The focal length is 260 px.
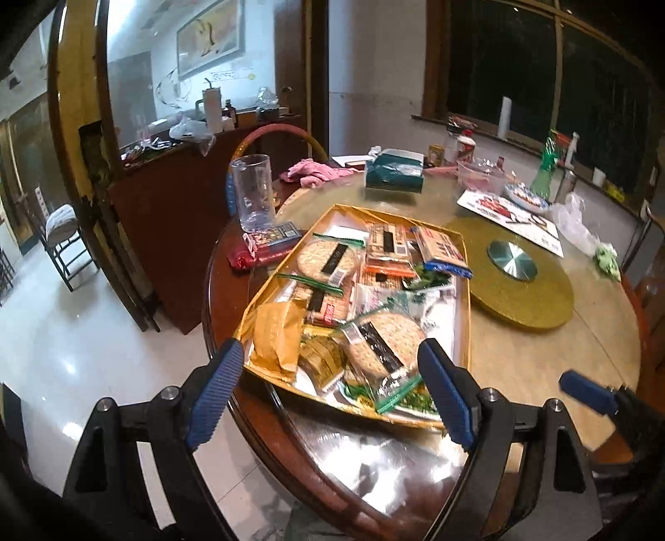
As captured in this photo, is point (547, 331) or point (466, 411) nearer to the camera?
point (466, 411)

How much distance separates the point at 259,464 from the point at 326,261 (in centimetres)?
88.8

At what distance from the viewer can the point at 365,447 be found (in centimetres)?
20.2

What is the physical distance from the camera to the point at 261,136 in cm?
124.3

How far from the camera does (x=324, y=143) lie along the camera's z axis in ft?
5.742

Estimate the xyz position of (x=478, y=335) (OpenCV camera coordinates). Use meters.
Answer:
(0.209, 0.085, 0.310)

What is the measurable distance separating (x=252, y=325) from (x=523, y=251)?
516 mm

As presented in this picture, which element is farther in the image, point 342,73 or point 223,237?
point 342,73

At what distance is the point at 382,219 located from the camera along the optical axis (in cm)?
41.0

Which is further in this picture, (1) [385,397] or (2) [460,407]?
(1) [385,397]

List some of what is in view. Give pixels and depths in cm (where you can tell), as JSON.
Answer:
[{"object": "clear glass", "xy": [252, 193]}, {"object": "gold turntable", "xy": [523, 283], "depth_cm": 35.8}, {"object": "green tissue box", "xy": [392, 174], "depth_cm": 55.3}, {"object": "red packet", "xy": [261, 259], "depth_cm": 40.5}, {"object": "yellow pouch", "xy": [276, 335], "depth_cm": 21.3}, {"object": "round cracker pack", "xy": [385, 341], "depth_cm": 22.1}]

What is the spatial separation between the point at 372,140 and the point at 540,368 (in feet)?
6.139

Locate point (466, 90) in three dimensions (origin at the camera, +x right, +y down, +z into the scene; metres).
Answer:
(0.905, -1.224, 1.192)

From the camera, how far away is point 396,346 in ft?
0.712

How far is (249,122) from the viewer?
1180 mm

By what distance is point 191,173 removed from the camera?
1012 millimetres

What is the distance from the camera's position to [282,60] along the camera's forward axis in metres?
1.221

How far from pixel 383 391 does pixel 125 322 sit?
1.622m
